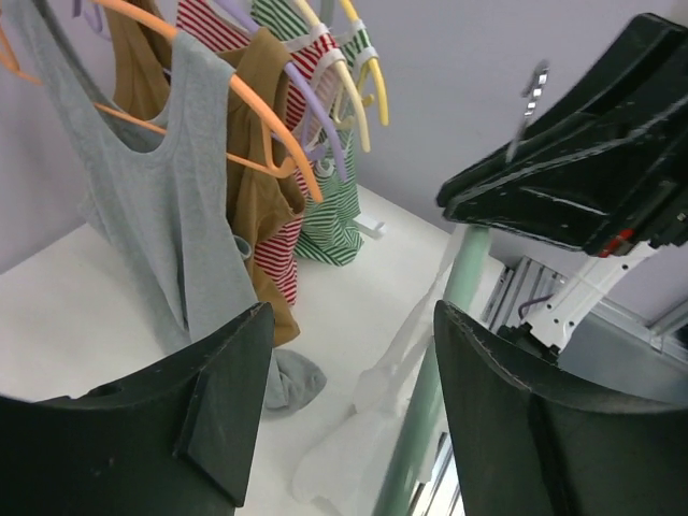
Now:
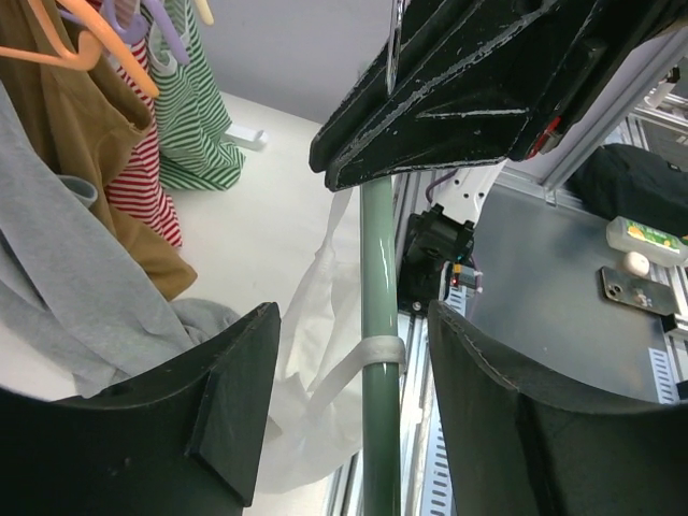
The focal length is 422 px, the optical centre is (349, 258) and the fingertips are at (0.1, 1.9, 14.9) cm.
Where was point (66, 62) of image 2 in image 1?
[269, 171]
